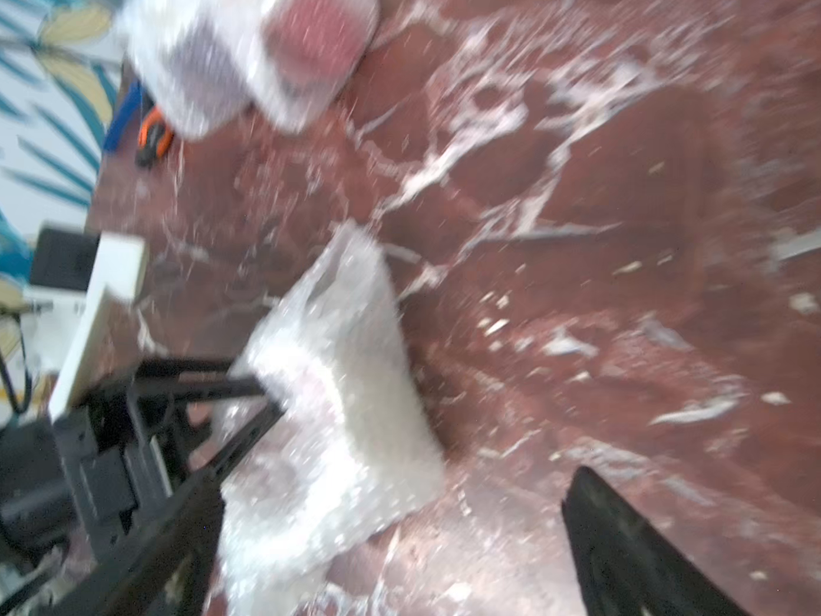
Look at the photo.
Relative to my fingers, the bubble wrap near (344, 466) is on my left.
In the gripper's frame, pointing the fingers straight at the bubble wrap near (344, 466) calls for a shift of 0.02 m left and 0.07 m down.
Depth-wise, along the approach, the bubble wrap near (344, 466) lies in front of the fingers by 0.06 m.
